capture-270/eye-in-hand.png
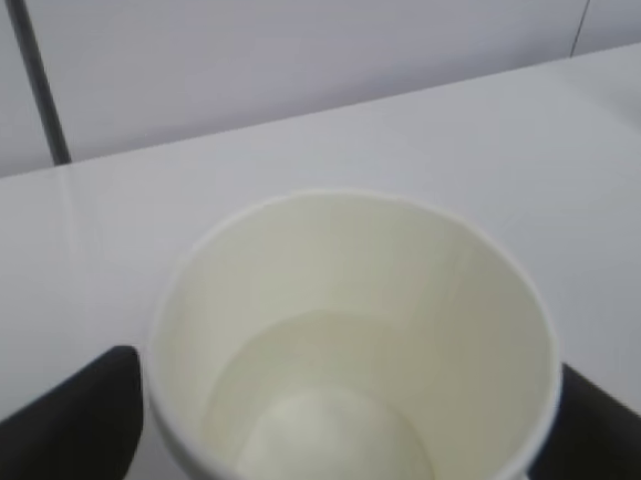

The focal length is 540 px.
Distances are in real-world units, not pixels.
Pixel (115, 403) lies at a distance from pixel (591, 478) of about 0.085 metres.
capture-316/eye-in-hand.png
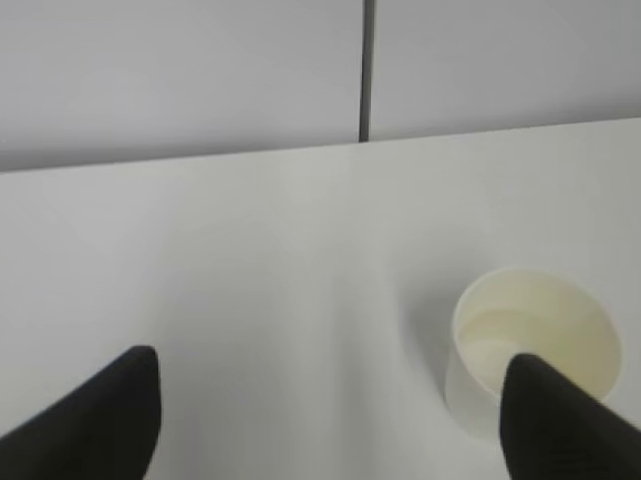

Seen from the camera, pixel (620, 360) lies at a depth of 0.229 metres.
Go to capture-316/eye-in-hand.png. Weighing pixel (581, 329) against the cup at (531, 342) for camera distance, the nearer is pixel (581, 329).
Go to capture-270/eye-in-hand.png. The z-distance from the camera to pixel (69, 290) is 0.216 metres.
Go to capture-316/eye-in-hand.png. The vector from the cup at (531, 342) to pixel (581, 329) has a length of 0.047 metres.
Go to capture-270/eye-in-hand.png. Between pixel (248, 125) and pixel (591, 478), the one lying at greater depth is pixel (248, 125).
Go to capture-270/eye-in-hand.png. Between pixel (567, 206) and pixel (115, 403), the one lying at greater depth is pixel (567, 206).
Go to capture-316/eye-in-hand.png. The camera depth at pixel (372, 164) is 0.417 metres.
